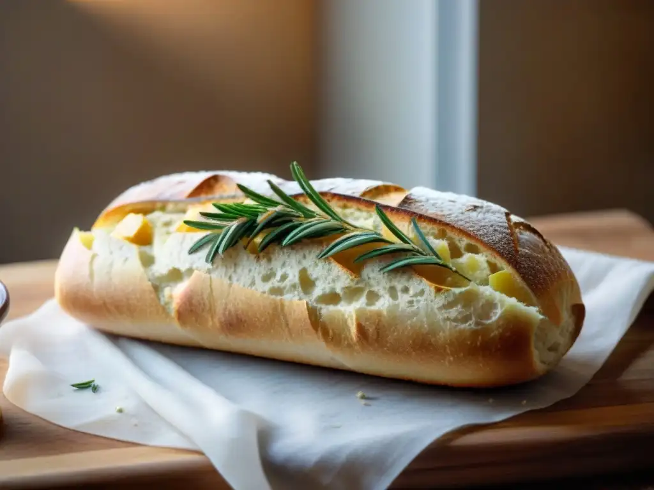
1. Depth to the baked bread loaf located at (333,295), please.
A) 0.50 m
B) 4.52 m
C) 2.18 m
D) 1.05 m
A) 0.50 m
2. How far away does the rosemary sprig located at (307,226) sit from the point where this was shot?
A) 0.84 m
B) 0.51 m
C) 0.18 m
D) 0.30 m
B) 0.51 m
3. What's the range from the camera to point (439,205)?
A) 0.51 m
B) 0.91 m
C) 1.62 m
A) 0.51 m
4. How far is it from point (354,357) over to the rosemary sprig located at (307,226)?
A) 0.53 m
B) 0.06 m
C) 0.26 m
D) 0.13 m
B) 0.06 m
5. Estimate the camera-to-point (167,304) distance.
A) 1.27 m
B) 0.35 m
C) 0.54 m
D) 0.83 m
C) 0.54 m
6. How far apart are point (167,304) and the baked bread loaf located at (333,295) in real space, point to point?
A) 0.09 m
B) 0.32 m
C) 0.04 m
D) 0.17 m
A) 0.09 m
